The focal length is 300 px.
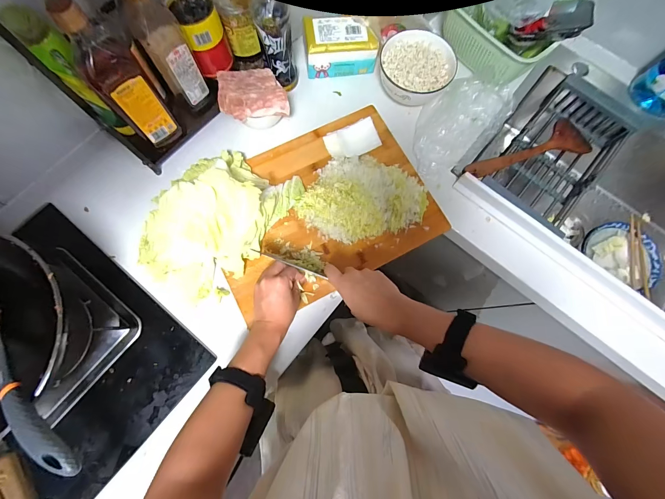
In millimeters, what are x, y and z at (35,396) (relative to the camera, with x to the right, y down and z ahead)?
(-361, 179, 368)

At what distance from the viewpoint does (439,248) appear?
4.003 ft

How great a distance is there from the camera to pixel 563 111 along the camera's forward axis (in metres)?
0.740

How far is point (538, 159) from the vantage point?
721 mm

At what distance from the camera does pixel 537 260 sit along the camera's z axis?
25.10 inches

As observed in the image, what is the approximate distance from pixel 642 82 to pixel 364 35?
611 mm

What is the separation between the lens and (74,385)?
49.5cm

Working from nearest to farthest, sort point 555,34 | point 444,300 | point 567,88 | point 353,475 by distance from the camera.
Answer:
point 353,475
point 555,34
point 567,88
point 444,300

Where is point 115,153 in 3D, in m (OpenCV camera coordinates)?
(-0.415, -0.184, 0.579)

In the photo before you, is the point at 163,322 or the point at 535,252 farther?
the point at 535,252

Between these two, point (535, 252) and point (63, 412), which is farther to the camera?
point (535, 252)

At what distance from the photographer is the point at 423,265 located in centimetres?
125.9

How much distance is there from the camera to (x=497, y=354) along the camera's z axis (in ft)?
1.012

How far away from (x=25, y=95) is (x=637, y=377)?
1196 mm

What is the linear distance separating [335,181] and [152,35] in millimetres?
376

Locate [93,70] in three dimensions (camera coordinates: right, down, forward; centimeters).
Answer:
(-32.8, -24.6, 41.6)

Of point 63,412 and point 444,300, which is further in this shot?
point 444,300

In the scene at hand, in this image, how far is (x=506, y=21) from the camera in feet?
1.873

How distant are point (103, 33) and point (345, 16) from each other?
431mm

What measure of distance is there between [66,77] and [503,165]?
0.768 metres

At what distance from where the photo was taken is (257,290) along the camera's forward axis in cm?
46.4

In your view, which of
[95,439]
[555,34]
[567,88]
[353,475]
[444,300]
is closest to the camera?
[353,475]

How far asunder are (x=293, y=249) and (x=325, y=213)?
0.088m
